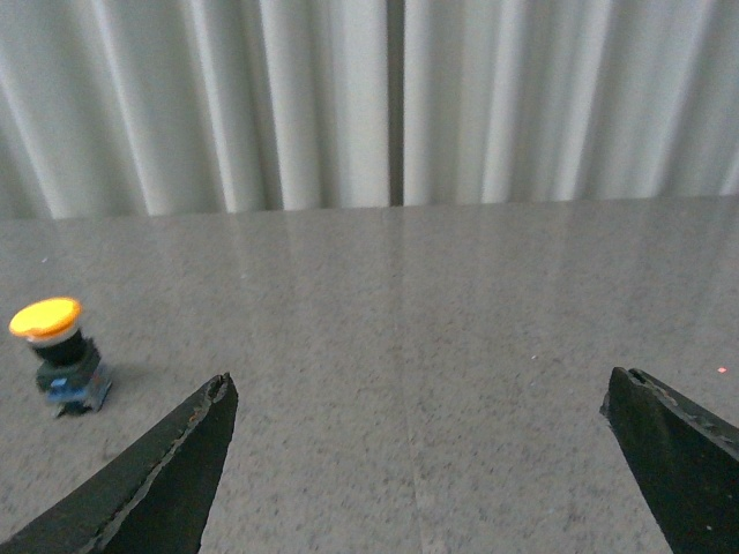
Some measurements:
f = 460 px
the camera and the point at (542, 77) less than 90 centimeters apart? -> Yes
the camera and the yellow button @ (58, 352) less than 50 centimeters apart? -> Yes
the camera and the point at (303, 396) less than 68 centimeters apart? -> Yes
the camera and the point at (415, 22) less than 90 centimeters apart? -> Yes
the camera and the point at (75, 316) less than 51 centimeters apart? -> Yes
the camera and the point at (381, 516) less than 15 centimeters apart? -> No
